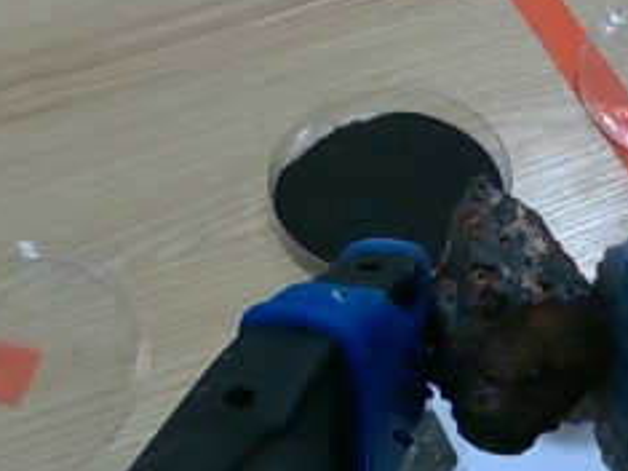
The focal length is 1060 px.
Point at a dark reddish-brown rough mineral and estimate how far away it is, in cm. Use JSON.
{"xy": [498, 311], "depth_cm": 14.3}
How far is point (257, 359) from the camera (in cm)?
11.2
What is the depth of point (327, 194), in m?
0.39
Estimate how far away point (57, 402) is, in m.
0.34
